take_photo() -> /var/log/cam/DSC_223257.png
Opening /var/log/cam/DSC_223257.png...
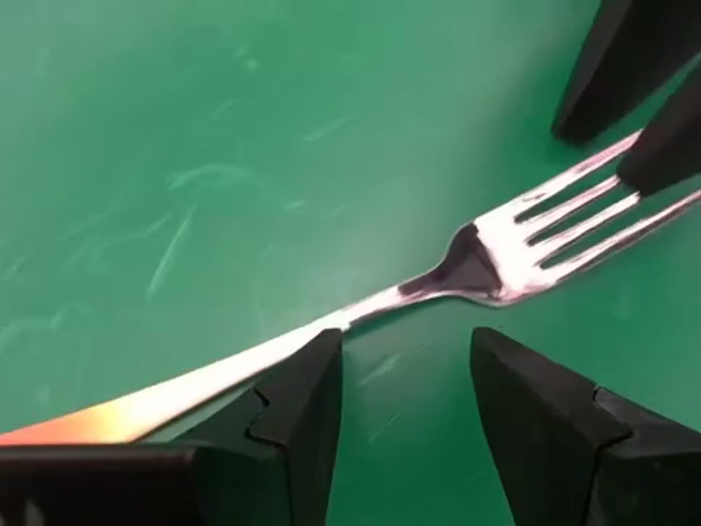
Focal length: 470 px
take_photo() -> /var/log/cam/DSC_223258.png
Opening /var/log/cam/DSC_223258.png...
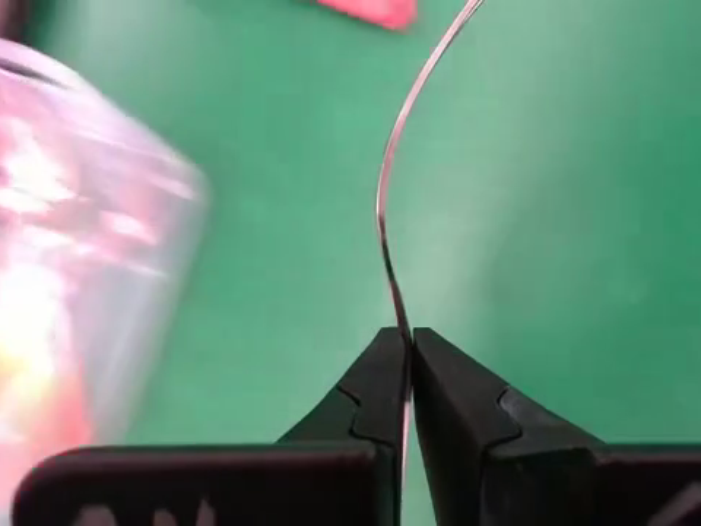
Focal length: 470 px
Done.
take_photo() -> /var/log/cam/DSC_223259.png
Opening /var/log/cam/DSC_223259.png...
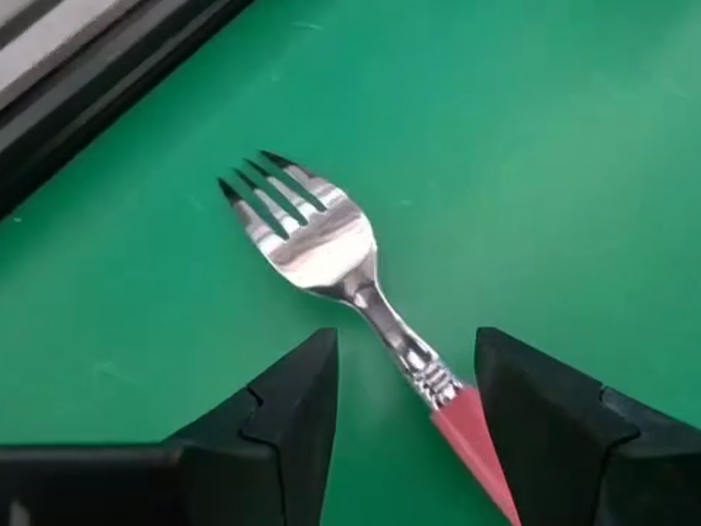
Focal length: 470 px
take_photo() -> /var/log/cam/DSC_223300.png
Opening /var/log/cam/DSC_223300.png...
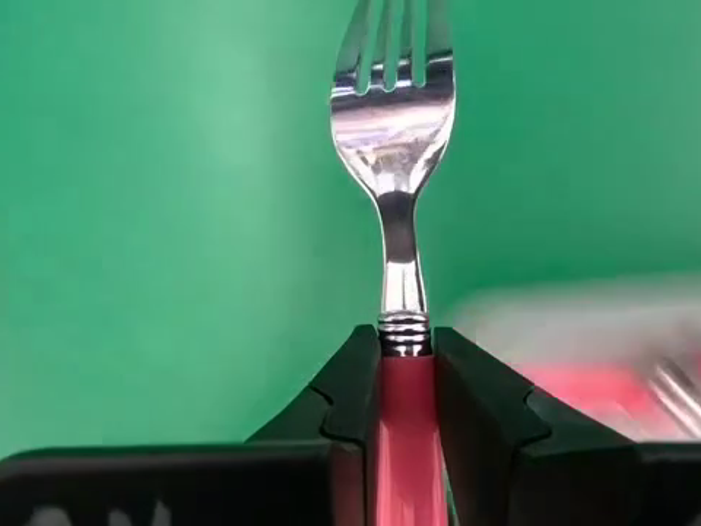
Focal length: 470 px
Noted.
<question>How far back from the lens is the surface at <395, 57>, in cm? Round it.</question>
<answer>It's roughly 11 cm from the lens.</answer>
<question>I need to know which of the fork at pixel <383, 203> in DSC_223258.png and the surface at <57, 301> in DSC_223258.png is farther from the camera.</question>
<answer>the surface at <57, 301> in DSC_223258.png</answer>
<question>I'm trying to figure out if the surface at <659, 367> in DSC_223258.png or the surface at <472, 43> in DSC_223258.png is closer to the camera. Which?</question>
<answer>The nearer one is the surface at <659, 367> in DSC_223258.png.</answer>
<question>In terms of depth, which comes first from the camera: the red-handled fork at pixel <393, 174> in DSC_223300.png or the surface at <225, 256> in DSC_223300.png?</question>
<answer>The red-handled fork at pixel <393, 174> in DSC_223300.png, I think.</answer>
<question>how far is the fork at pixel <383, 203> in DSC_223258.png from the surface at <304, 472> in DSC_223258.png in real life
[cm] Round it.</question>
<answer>Just about 17 cm.</answer>
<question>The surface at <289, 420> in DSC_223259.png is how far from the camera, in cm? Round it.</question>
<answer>It's 6 cm away.</answer>
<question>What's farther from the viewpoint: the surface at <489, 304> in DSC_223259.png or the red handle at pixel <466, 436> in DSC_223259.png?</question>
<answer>My answer is the surface at <489, 304> in DSC_223259.png.</answer>
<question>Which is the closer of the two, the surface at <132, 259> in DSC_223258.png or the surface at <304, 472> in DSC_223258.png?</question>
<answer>The surface at <304, 472> in DSC_223258.png sits closer.</answer>
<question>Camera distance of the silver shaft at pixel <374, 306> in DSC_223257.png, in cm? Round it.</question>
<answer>Roughly 12 cm from the viewpoint.</answer>
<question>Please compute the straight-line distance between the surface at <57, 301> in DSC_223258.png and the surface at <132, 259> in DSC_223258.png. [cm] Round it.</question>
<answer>It comes to 5 cm.</answer>
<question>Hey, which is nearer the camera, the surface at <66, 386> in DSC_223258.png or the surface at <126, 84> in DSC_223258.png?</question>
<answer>The surface at <66, 386> in DSC_223258.png, I think.</answer>
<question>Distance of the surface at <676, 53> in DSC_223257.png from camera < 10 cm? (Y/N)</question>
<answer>N</answer>
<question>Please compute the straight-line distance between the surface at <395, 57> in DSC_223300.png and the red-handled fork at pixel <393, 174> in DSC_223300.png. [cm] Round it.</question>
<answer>That's roughly 3 cm.</answer>
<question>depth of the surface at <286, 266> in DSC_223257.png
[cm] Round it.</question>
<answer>It's roughly 13 cm from the lens.</answer>
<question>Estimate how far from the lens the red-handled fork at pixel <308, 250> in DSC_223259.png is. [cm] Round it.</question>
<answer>Around 10 cm.</answer>
